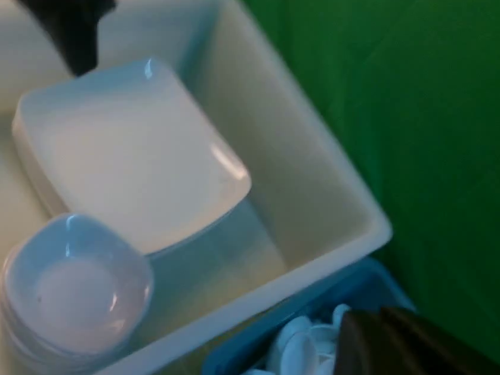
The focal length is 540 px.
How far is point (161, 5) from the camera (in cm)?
67.2
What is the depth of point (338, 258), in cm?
57.6
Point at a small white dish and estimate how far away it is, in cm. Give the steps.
Location: (132, 163)
Edge pixels: (67, 82), (185, 239)
Size in the image = √((185 − 67)² + (239 − 82)²) = 196 px
Real size ≈ 24.8 cm
Depth = focal length × real size ÷ size in the image = 540 × 24.8 ÷ 196 = 68.3 cm
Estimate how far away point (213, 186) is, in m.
0.707
